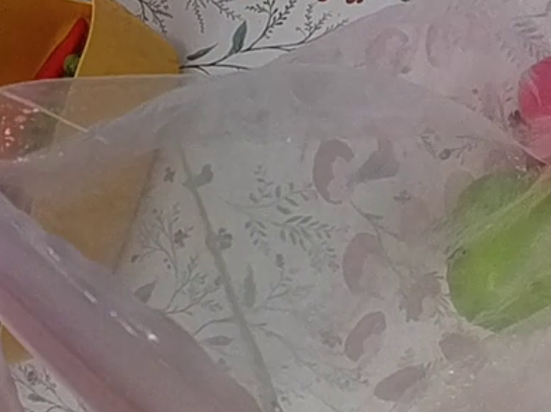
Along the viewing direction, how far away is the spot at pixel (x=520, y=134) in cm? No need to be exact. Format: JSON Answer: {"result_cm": 26}
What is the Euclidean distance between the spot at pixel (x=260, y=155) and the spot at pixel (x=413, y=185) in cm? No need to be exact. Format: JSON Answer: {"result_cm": 10}
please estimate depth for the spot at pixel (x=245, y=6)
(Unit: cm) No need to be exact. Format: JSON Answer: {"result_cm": 35}
